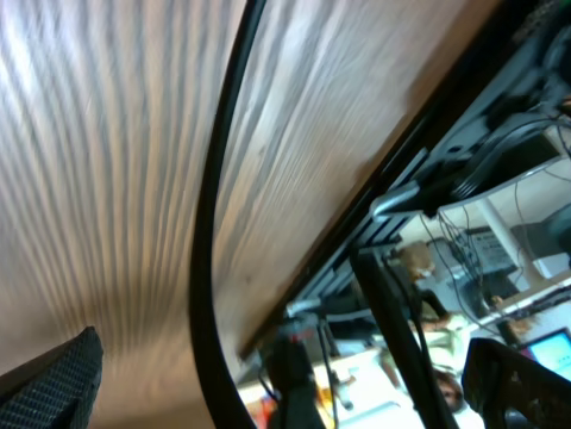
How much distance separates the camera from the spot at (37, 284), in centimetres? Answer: 26.0
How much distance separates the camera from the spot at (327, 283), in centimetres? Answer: 40.0
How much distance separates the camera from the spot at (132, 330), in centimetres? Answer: 39.7
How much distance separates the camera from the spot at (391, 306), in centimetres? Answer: 33.3
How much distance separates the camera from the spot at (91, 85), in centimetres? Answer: 14.8
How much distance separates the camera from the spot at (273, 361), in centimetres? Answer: 51.3
